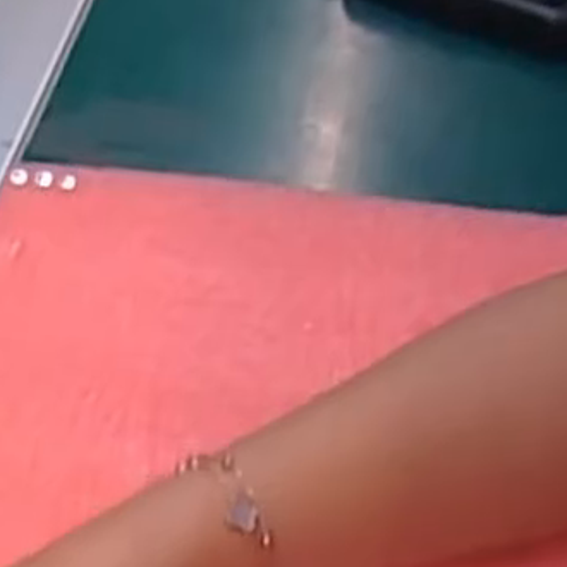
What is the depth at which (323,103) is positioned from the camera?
497 millimetres

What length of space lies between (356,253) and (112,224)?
0.265ft

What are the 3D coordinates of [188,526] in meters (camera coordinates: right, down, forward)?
(-0.020, 0.052, 0.263)

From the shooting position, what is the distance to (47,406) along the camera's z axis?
362 mm

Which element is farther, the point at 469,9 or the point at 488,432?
the point at 469,9

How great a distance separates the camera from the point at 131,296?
391 millimetres

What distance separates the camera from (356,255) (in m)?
0.41

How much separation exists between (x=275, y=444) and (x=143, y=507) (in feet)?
0.11

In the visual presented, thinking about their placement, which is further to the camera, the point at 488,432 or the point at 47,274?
the point at 47,274

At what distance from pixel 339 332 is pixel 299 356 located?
0.63 inches

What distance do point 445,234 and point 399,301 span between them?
3.3cm

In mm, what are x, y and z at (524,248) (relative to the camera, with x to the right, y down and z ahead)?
(80, -11, 410)

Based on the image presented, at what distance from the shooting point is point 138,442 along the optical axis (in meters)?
0.35

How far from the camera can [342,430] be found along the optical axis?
0.28 m

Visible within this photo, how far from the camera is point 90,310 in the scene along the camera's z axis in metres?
0.39

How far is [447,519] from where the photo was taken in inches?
11.76

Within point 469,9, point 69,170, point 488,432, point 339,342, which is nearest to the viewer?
point 488,432

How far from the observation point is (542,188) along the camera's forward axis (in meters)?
0.53

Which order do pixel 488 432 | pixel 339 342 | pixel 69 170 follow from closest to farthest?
pixel 488 432
pixel 339 342
pixel 69 170

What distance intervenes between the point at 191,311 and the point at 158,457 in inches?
2.10

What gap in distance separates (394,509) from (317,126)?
0.776 ft

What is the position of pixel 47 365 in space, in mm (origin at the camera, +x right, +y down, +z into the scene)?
(-71, 25, 373)
